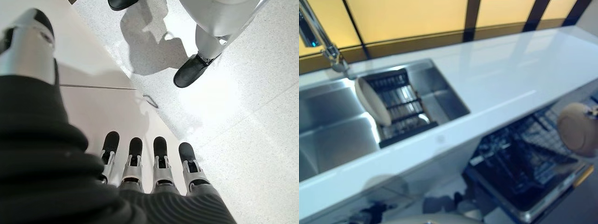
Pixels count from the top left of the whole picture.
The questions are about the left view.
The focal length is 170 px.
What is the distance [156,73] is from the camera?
0.599 metres

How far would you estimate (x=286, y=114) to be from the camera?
0.577 m

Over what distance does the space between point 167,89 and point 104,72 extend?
0.317 m

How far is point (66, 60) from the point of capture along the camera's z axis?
20.3 centimetres

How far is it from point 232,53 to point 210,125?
9.76 inches

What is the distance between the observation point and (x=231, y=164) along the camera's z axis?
600mm

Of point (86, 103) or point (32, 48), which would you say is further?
point (86, 103)

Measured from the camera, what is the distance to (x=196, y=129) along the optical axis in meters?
0.602

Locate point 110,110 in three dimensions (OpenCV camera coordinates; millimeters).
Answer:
(-52, -2, 224)

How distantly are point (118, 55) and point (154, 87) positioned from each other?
17.4 centimetres

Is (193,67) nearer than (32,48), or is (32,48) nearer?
(32,48)

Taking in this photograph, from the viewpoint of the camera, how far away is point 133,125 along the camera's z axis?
263 mm

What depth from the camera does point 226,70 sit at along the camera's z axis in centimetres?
57.8

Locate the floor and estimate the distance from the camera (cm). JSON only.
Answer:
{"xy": [265, 97], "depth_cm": 57.7}

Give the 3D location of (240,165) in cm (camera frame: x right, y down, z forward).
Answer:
(30.7, 17.9, 59.8)

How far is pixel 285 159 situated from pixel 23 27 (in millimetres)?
740

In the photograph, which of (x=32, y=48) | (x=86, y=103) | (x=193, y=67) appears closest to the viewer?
(x=32, y=48)

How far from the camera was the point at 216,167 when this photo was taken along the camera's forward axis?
60.3cm
